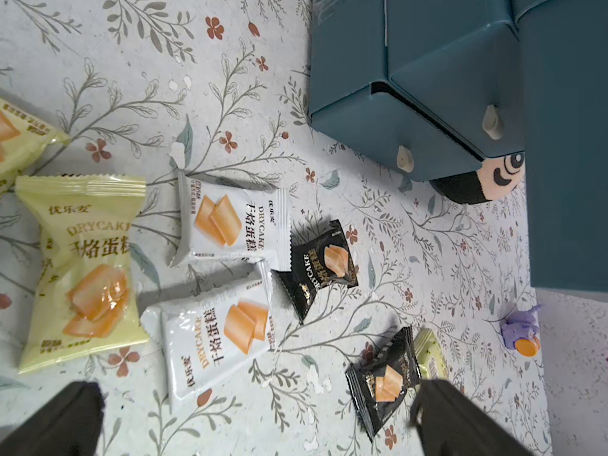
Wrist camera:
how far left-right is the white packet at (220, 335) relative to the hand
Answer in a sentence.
The left-right offset of the white packet at (220, 335) with respect to the end effector is 27 mm to the left.
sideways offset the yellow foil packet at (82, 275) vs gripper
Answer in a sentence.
The lateral move that lines the hand up with the yellow foil packet at (82, 275) is 77 mm to the left.
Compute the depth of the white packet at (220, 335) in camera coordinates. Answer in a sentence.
The estimated depth of the white packet at (220, 335) from the camera is 200 mm.
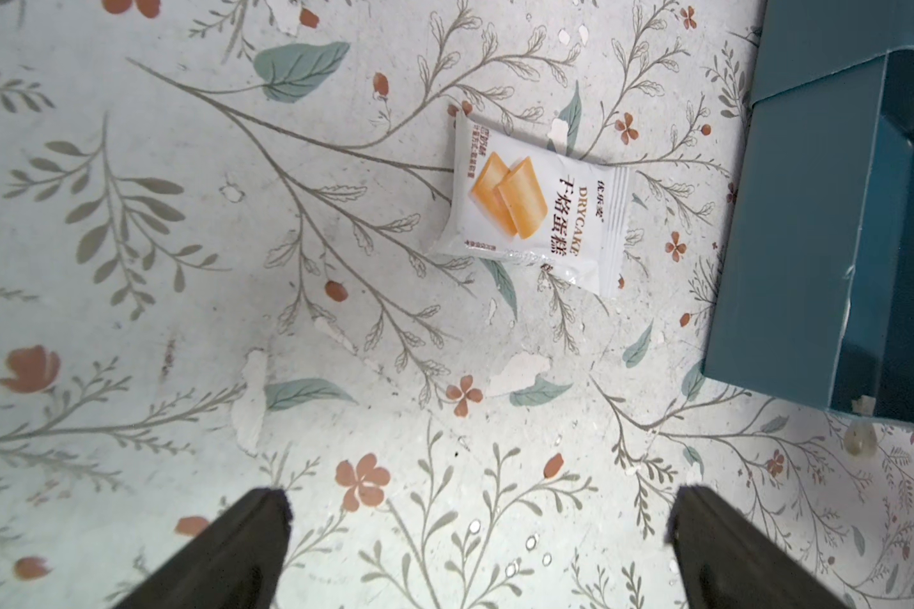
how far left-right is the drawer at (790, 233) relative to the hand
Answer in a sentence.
The left-right offset of the drawer at (790, 233) with respect to the end effector is 142 mm to the right.
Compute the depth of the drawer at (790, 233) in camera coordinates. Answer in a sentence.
The estimated depth of the drawer at (790, 233) from the camera is 202 mm.
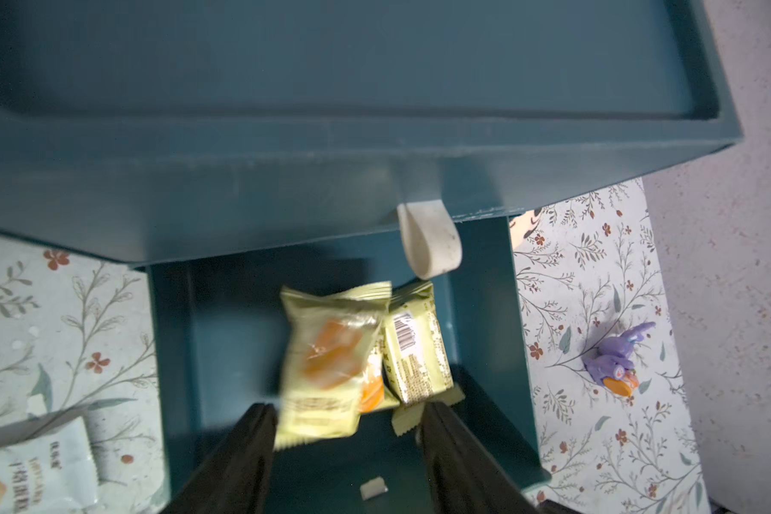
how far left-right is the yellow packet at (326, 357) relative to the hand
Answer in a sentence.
The left-right offset of the yellow packet at (326, 357) with respect to the end effector is 16 mm to the left.
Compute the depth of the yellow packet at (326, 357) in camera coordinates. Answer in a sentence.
The estimated depth of the yellow packet at (326, 357) from the camera is 159 mm.
